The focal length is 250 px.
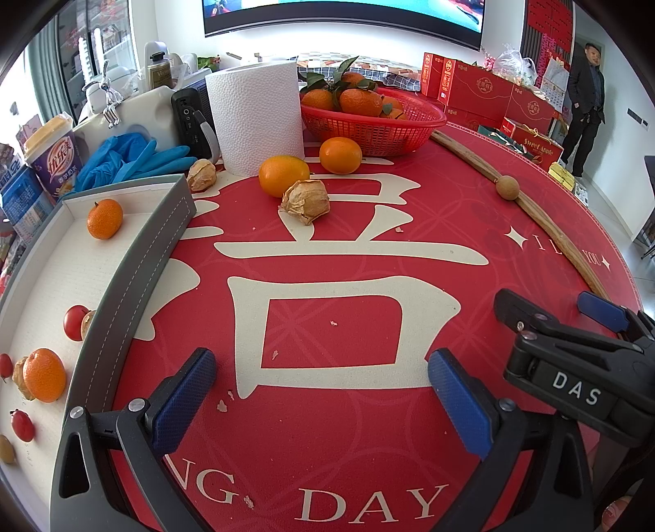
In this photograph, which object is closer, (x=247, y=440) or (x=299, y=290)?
(x=247, y=440)

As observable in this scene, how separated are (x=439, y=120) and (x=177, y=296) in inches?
10.19

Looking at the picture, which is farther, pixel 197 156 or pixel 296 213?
pixel 197 156

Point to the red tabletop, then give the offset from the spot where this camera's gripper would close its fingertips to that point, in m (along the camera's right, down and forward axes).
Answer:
[348,450], offset (0.012, 0.037, -0.043)

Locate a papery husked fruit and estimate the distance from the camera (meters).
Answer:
(305,201), 0.149 meters

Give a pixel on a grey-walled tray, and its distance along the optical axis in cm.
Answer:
(135,269), 11.5 cm

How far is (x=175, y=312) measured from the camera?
0.125 m

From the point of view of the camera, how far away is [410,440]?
0.291ft

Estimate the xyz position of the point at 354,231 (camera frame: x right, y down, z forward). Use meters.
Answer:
(0.022, -0.031, 0.161)

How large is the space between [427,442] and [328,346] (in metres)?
0.066

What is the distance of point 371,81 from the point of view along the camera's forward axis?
196 mm

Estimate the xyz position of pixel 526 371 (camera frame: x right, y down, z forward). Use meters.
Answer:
(0.080, 0.036, 0.069)

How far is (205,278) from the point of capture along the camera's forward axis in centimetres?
13.9

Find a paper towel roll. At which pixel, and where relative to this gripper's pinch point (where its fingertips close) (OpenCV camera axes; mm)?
(256,119), offset (-50, -159, 32)

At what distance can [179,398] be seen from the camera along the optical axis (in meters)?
0.072

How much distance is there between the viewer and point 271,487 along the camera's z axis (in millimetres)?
77

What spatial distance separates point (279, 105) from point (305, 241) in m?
0.116

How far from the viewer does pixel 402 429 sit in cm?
9.2

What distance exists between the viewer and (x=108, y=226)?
14.8 centimetres

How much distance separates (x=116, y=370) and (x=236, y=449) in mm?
79

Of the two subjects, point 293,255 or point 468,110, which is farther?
point 468,110
